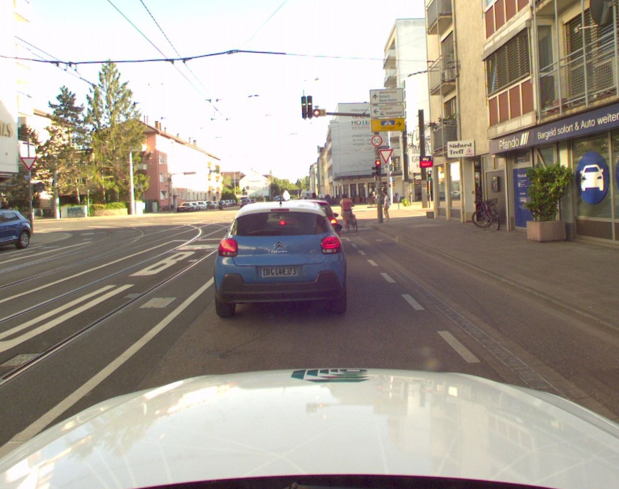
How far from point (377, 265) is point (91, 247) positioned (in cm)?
1089

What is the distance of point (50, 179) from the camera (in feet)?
196

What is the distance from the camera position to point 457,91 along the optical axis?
1816 centimetres

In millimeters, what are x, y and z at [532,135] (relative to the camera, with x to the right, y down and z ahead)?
(5878, -2839, 11716)

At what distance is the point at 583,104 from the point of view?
9.26 metres

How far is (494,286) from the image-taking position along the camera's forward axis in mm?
7444

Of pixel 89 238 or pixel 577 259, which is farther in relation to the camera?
pixel 89 238

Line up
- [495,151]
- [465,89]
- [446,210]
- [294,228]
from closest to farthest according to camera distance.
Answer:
1. [294,228]
2. [495,151]
3. [465,89]
4. [446,210]

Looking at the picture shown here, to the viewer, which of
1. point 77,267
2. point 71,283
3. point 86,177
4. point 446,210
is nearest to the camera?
point 71,283

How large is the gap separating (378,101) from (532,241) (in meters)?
13.3

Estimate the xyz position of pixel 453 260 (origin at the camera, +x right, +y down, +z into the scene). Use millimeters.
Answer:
(3127, 302, 9979)

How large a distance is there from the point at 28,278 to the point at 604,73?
12.4 meters

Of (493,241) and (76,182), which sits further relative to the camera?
(76,182)

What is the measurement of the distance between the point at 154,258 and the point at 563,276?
32.3 feet

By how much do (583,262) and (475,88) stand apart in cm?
1047

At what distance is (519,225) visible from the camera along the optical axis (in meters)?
14.2

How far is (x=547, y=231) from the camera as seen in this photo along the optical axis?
36.5 ft

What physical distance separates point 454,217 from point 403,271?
11604 mm

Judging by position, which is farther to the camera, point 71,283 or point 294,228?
point 71,283

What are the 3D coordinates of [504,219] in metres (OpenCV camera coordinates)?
(6.53, -0.87, 15.25)

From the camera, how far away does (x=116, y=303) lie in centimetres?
719

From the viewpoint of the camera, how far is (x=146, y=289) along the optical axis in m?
8.25

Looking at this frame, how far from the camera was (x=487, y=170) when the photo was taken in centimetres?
1617
